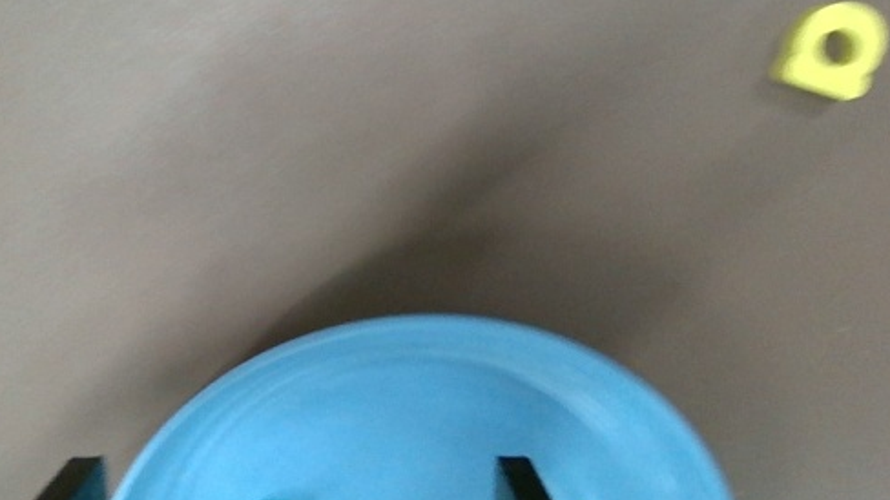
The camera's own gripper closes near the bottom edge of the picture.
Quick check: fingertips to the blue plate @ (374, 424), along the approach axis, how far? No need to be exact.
5 centimeters
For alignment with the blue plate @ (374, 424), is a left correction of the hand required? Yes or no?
No
